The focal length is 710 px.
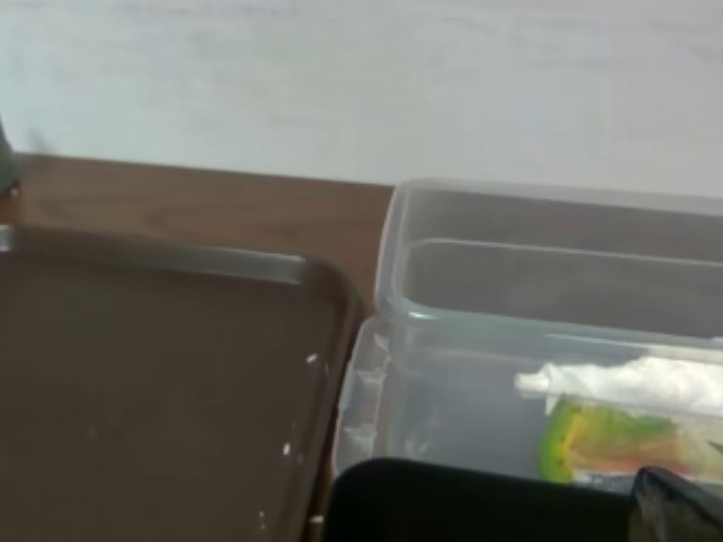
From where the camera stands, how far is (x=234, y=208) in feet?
1.87

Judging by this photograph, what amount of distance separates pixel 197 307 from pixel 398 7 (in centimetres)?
28.6

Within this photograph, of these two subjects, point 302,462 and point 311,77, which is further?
point 311,77

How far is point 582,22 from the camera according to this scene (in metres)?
0.54

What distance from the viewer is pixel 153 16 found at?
579 millimetres

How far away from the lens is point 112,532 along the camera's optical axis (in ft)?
0.94

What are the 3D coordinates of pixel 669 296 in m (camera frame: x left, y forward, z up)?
(-0.156, 0.389, -0.013)

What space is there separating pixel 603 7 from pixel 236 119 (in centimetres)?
29.8

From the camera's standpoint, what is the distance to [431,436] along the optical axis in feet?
1.13

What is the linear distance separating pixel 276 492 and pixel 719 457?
0.628 ft

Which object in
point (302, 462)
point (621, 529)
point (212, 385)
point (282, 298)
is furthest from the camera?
point (282, 298)

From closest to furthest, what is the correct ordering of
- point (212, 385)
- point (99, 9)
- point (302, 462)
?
point (302, 462)
point (212, 385)
point (99, 9)

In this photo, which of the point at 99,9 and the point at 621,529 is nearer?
the point at 621,529

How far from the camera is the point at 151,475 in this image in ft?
1.04

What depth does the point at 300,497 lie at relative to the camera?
31.2 cm

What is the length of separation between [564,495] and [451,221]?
0.494 ft

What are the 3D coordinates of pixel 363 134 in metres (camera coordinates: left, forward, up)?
(0.000, 0.604, 0.115)

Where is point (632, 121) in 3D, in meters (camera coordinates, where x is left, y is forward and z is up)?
(-0.204, 0.572, 0.114)

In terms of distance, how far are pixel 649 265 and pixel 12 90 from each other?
1.826 feet

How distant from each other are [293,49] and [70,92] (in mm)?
215

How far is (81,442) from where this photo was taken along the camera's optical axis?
330mm

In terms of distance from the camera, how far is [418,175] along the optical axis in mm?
615

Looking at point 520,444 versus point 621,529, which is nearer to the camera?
point 621,529
